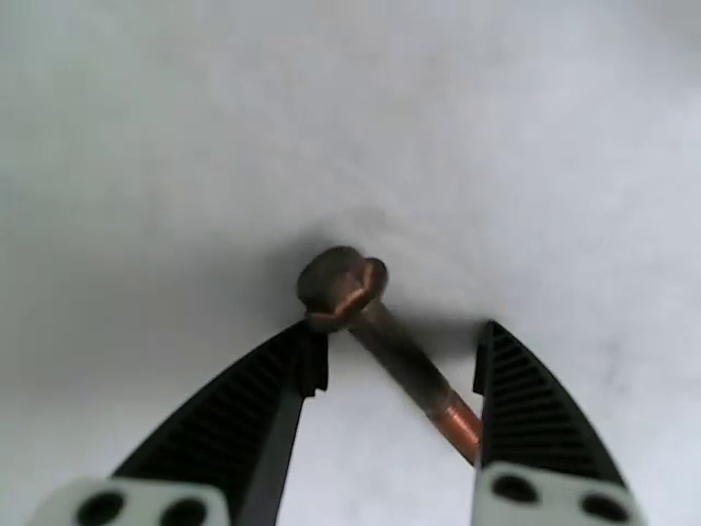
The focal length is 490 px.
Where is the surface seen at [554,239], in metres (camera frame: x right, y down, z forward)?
(0.048, -0.005, 0.117)

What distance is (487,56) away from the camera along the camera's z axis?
0.333 feet

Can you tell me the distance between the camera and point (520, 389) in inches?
3.96

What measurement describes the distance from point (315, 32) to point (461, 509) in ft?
0.462

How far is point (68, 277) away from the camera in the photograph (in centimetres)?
12.7

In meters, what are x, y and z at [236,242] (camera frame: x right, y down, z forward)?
(-0.028, -0.005, 0.122)

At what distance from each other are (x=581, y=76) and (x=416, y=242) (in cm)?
4.9

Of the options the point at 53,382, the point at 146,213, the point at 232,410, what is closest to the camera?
the point at 232,410

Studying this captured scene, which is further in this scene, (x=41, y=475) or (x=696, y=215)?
(x=41, y=475)

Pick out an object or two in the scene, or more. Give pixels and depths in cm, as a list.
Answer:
- copper bolt (341, 287): 11.7 cm

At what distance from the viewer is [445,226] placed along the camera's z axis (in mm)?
117

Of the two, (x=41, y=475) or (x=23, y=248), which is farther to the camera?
(x=41, y=475)

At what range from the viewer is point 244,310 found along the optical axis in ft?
0.425

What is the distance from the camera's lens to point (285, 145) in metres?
0.111

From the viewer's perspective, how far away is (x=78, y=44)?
105mm

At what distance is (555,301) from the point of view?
0.406 ft

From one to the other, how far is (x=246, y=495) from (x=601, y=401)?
10.1 cm

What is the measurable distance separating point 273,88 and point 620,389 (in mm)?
117
